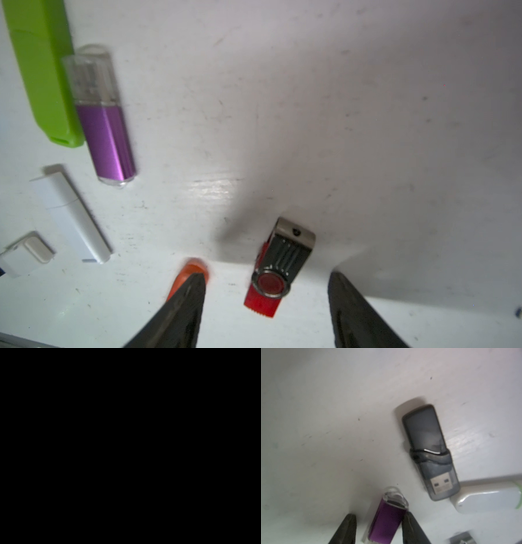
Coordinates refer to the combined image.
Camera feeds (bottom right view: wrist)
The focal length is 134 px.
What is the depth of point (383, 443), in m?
0.077
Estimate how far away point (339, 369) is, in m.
0.065
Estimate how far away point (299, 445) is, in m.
0.077
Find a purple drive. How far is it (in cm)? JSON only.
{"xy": [385, 524], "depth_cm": 8.7}
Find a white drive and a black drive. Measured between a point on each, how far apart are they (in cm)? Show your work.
White drive: pixel (501, 497), depth ≈ 8.3 cm
Black drive: pixel (428, 449), depth ≈ 7.1 cm
Offset in the image plane ≈ 5.8 cm
Depth offset = 8.3 - 7.1 = 1.2 cm
Total distance = sqrt(offset in the image plane^2 + depth offset^2) = sqrt(5.8^2 + 1.2^2) = 5.9 cm
